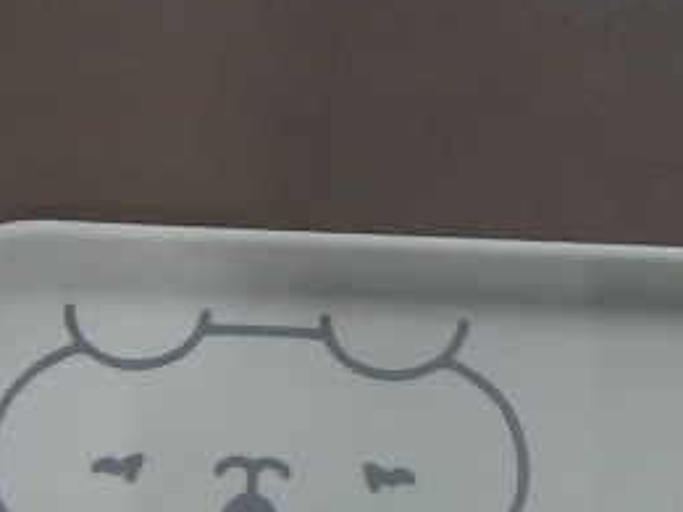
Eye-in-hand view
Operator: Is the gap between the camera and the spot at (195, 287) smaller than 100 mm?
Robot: No.
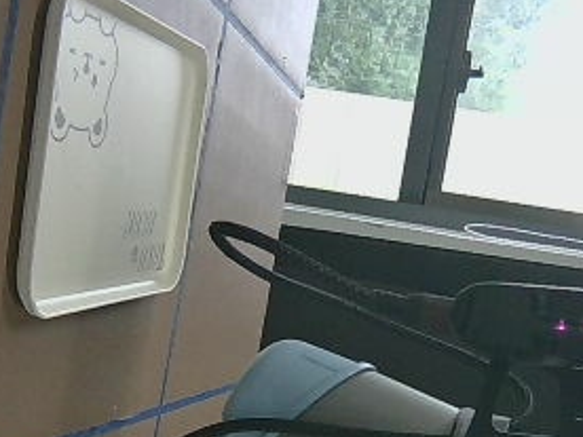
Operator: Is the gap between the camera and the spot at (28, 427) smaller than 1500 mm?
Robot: Yes.
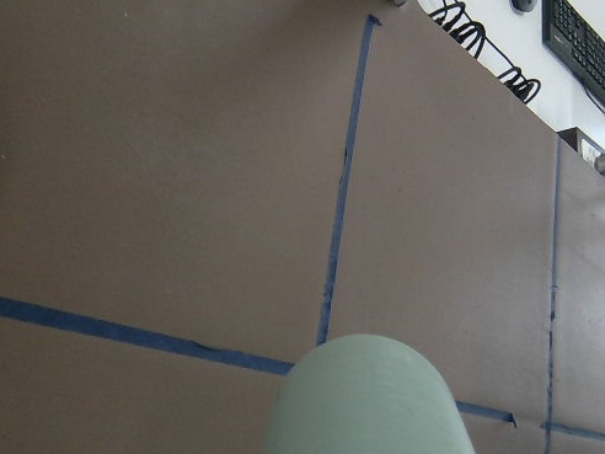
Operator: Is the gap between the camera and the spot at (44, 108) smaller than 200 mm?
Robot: No.
